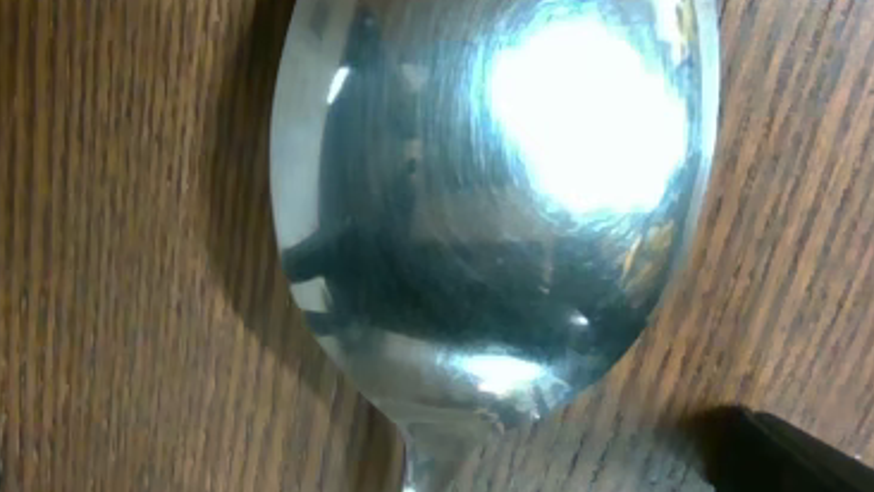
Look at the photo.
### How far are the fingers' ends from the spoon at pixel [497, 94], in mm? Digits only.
49

